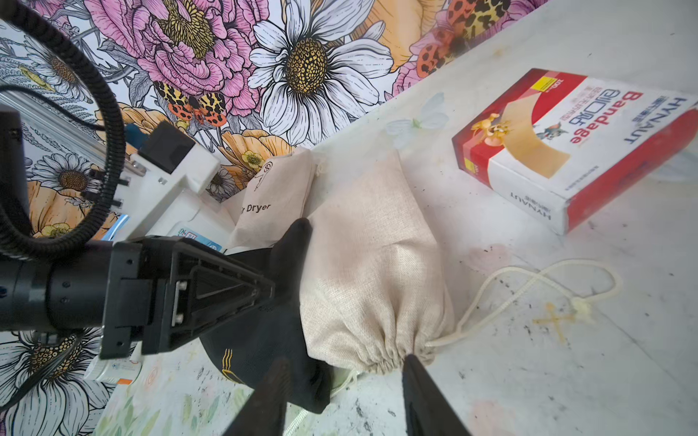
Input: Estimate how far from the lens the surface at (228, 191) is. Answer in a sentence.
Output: In this image, the depth of the surface at (228, 191) is roughly 78.5 cm.
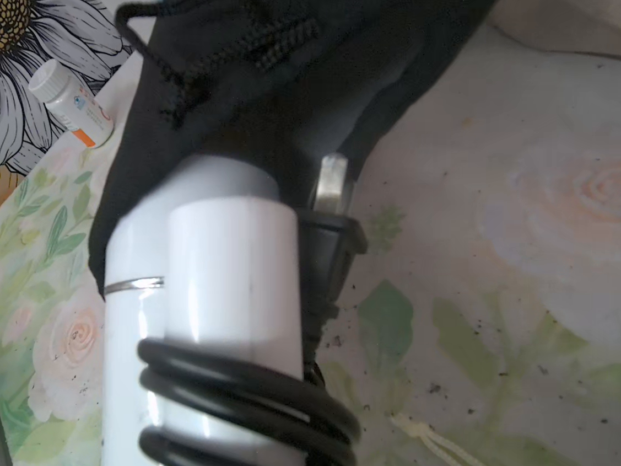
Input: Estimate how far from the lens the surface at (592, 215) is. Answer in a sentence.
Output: In this image, the depth of the surface at (592, 215) is roughly 20.9 cm.
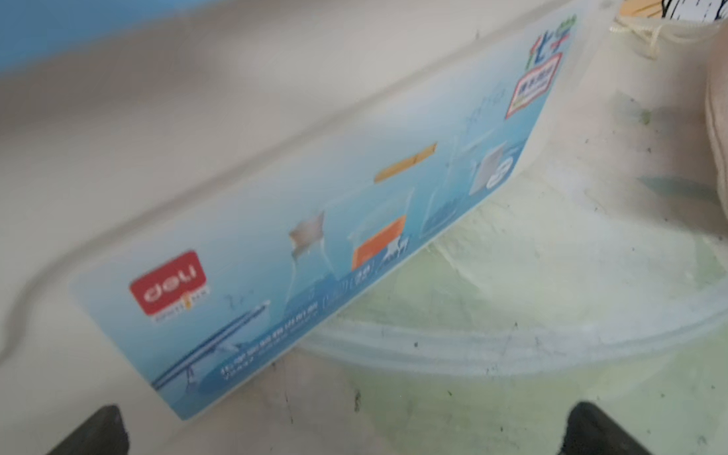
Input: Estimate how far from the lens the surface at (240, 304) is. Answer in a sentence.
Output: In this image, the depth of the surface at (240, 304) is roughly 13.0 cm.
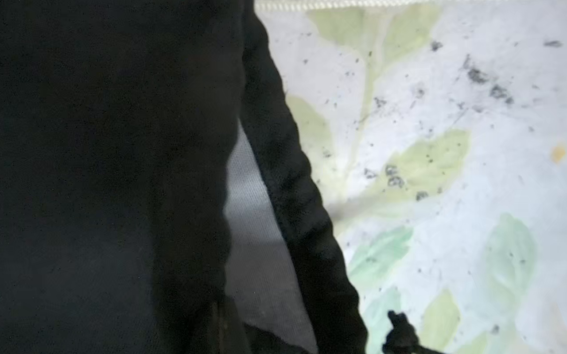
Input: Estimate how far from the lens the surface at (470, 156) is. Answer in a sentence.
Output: In this image, the depth of the surface at (470, 156) is roughly 15.9 cm.
